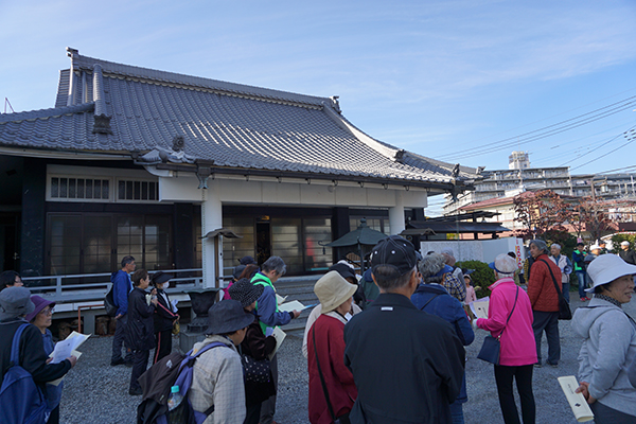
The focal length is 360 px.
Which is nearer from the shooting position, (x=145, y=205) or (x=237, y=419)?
(x=237, y=419)

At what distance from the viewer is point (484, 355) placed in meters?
3.52

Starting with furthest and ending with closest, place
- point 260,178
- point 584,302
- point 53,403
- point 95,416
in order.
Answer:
point 584,302 → point 260,178 → point 95,416 → point 53,403

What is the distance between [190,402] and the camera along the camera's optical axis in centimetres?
219

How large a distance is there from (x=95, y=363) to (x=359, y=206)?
7868 mm

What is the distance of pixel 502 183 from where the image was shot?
2643 inches

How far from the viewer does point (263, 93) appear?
15.7 meters

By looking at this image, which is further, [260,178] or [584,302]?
[584,302]

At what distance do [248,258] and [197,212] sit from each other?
19.6 feet

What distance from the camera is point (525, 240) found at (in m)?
16.1

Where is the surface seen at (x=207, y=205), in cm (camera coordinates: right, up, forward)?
(-279, 17, 916)

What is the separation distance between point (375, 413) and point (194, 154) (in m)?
8.35

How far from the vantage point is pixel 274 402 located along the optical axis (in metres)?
4.03

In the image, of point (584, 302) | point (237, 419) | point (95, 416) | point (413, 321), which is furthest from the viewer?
point (584, 302)

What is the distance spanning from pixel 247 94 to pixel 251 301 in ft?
44.8

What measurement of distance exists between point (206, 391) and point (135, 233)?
942 cm

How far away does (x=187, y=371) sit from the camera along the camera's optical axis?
2180 mm

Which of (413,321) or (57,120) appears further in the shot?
(57,120)

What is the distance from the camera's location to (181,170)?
8055 millimetres

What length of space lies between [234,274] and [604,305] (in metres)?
4.45

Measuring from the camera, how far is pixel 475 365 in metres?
5.98

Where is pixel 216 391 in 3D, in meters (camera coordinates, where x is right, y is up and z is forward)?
(-0.59, -1.05, 2.13)

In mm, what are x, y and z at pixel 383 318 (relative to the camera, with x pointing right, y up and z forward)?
(340, -555, 1896)
